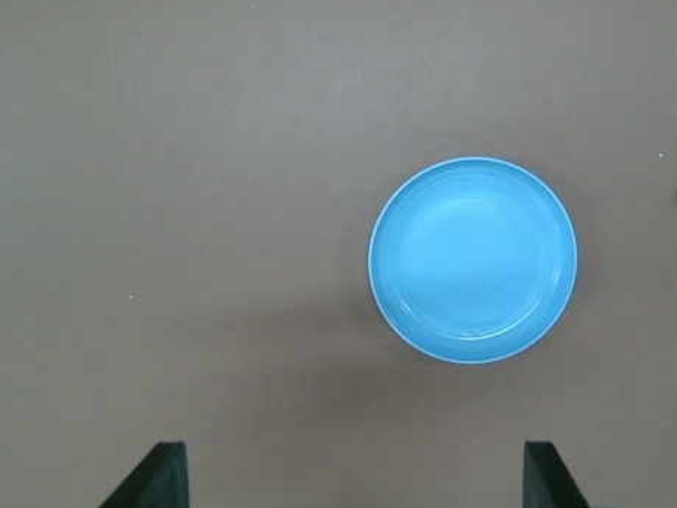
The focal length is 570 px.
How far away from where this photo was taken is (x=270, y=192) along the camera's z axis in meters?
0.557

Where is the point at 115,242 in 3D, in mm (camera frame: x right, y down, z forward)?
(-215, -12, 576)

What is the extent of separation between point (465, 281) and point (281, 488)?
0.285 metres

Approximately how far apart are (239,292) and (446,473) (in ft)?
0.922

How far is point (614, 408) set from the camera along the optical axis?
560 millimetres

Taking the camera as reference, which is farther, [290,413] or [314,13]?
[290,413]

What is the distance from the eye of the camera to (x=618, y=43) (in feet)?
1.668

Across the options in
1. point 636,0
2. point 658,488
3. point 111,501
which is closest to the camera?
point 111,501

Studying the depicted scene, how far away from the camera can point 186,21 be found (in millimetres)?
539

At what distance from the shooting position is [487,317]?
1.808 feet

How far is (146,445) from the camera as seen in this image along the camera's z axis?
1.987 ft

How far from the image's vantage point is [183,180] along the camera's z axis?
0.562m

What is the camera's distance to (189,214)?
0.566 m

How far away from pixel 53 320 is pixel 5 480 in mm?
180

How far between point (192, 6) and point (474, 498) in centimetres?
55.9

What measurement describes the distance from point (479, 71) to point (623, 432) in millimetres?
392

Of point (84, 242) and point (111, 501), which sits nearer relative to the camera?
point (111, 501)

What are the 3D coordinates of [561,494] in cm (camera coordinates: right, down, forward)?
(4.8, 5.1, 11.8)

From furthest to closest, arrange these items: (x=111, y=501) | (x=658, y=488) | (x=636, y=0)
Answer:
(x=658, y=488) > (x=636, y=0) > (x=111, y=501)

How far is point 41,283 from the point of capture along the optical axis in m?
0.589

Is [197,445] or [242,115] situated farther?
[197,445]

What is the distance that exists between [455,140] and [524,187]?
0.079 m

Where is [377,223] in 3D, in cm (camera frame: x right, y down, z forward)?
(3.7, -2.9, 52.3)
